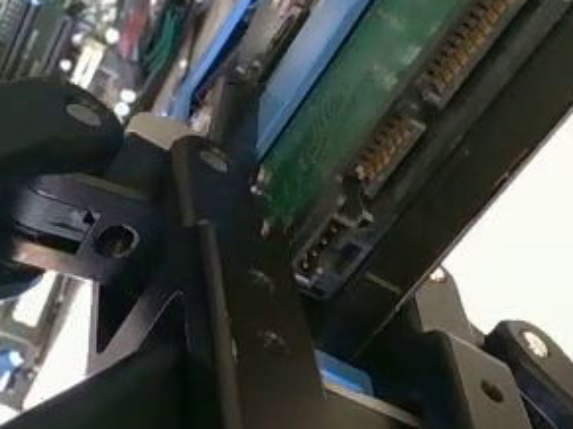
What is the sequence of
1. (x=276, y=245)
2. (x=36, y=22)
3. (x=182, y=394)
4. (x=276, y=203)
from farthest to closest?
1. (x=36, y=22)
2. (x=276, y=203)
3. (x=276, y=245)
4. (x=182, y=394)

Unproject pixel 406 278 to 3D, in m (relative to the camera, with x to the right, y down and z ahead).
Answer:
(0.018, 0.009, 0.117)

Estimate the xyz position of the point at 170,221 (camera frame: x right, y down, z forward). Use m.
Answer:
(-0.016, 0.001, 0.105)

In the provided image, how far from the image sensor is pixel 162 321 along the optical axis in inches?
3.84

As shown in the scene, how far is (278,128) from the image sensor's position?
135mm

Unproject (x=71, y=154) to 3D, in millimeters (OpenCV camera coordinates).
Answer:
(-28, -8, 101)

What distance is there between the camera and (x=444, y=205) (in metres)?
0.111

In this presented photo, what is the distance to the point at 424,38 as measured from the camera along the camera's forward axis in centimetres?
10.8

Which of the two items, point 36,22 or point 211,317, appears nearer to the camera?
point 211,317

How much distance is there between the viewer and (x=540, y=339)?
12.4 centimetres

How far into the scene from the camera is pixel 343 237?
0.381 ft

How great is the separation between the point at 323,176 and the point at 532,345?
0.137 feet

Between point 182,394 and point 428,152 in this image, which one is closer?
point 182,394

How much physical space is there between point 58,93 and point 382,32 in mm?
49

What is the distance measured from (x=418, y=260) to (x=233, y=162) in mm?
31

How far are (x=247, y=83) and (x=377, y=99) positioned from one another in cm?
4.8

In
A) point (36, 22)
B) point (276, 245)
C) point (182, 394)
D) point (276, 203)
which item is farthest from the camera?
point (36, 22)

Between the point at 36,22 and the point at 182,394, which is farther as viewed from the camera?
the point at 36,22

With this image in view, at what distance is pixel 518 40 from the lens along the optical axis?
10.0 cm

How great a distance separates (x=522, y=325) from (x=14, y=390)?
325 mm

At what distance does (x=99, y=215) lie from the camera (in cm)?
10.8

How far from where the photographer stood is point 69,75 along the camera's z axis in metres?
0.444

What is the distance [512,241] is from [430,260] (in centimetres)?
45.9
